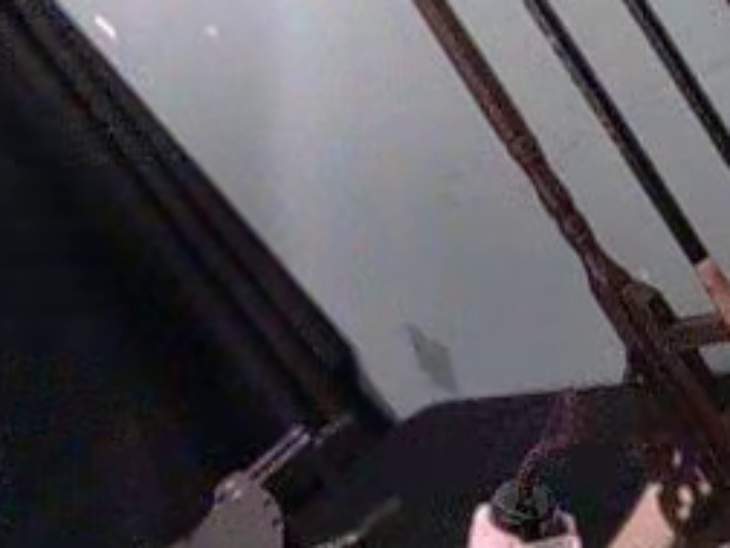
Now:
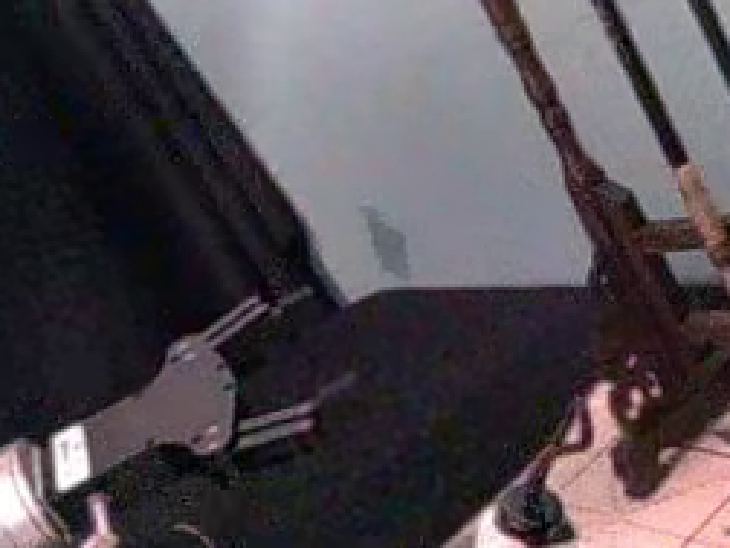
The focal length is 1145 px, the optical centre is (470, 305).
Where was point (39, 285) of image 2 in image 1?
[90, 434]
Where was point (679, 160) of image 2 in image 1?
[698, 256]
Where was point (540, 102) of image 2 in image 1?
[557, 212]
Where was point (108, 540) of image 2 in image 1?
out of view
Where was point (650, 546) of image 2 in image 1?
out of view
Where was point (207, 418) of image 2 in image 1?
out of view
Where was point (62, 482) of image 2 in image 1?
out of view
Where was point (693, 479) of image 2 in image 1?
out of view
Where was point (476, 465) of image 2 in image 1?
out of view
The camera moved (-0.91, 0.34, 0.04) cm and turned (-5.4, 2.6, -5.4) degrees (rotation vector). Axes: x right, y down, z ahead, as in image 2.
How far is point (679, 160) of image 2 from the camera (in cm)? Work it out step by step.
In image 1: (698, 256)
Lens distortion: small
Corrected for the turn = (698, 256) rotated by (5.4, -2.6, 5.4) degrees = (655, 167)
Parallax in x = 655 - 679 = -24 px
Pixels from centre = 655 - 470 = 185 px
Depth = (focal length × move right - pixels from centre × move ahead) / parallax = (1145 × (-0.91) - 185 × 0.04) / (-24) = (-1041.95 - 7.4) / (-24) = -1049.35 / (-24) = 43.7 cm
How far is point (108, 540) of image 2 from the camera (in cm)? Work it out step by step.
In image 1: out of view, so can't triangulate
Depth ≈ 51.0 cm
